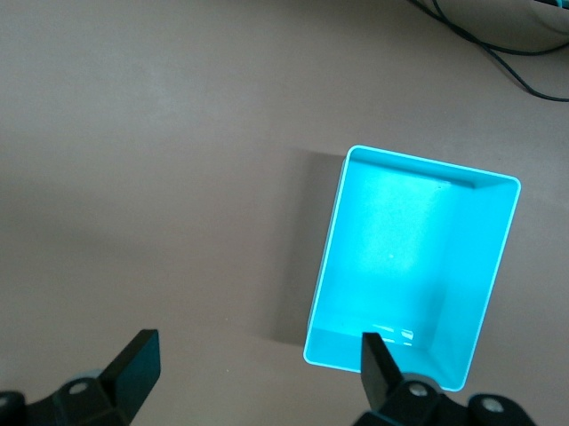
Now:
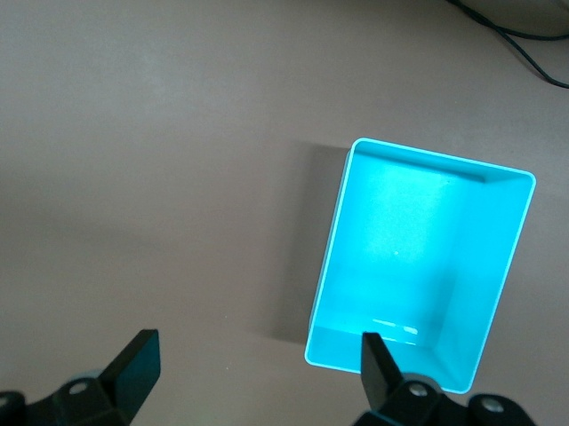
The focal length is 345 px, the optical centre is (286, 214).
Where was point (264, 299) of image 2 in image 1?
[263, 302]
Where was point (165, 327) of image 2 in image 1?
[165, 328]
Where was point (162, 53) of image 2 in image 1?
[167, 66]
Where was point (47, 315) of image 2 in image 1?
[51, 318]
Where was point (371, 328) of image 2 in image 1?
[369, 329]
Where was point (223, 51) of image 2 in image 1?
[225, 65]
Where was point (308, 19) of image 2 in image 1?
[306, 34]
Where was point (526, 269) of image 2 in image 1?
[516, 272]
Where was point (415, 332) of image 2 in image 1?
[411, 335]
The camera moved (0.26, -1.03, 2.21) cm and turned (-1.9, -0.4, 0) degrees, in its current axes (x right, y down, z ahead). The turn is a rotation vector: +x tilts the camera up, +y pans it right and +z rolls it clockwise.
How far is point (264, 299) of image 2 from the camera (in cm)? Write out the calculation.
In image 1: (263, 302)
Lens distortion: small
Corrected for the turn = (263, 302) rotated by (1.9, 0.4, 0) degrees = (266, 290)
Parallax in y = 290 − 299 = -9 px, too small to triangulate
Depth ≈ 57.9 cm
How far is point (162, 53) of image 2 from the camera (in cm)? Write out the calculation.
In image 1: (167, 66)
Lens distortion: small
Corrected for the turn = (167, 66) rotated by (1.9, 0.4, 0) degrees = (168, 53)
Parallax in x = 168 − 162 = 6 px, too small to triangulate
Depth ≈ 52.5 cm
